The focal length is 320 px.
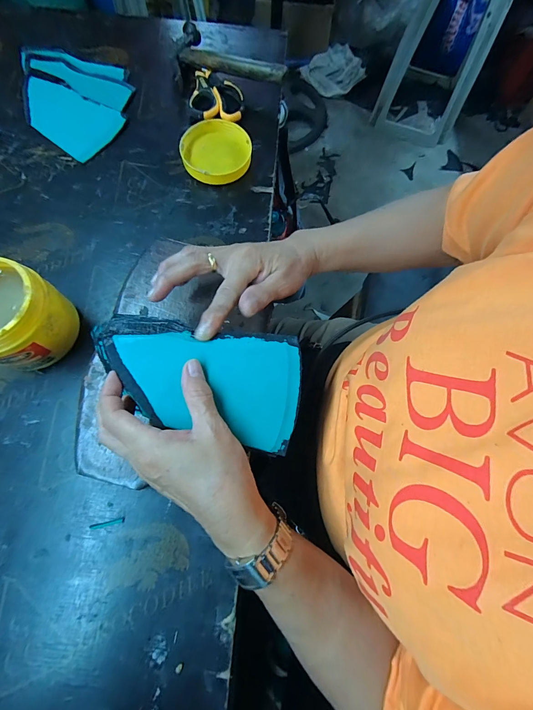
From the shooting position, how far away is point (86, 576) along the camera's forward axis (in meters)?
0.294

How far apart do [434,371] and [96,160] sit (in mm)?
504

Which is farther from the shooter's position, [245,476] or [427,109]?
[427,109]

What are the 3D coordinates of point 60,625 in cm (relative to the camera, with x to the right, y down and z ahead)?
(-18.3, 24.0, 28.4)

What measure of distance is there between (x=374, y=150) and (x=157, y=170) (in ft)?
4.144

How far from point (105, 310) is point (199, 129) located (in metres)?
0.280

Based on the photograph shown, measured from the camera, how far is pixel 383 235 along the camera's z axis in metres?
0.337

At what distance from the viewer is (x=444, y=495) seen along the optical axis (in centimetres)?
17.7

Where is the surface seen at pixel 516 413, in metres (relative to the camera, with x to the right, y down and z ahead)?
(0.128, 0.030, 0.163)

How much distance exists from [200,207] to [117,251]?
0.397 ft

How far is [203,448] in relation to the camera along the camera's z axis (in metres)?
0.223

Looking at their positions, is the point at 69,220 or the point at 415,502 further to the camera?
the point at 69,220

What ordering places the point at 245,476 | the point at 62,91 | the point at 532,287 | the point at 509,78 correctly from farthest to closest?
the point at 509,78
the point at 62,91
the point at 245,476
the point at 532,287

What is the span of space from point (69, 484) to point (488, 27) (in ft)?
5.234

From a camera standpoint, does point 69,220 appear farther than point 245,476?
Yes

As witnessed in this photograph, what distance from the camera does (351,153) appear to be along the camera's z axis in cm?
136.3

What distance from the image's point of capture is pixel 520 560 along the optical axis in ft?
0.462

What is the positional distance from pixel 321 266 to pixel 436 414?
193mm

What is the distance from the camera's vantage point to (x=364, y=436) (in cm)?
24.4

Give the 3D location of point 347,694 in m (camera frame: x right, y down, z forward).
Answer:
(0.059, 0.247, 0.232)

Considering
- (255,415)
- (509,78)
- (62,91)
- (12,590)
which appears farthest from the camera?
(509,78)

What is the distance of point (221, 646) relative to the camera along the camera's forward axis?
280mm

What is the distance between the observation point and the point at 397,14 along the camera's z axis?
1.294 metres
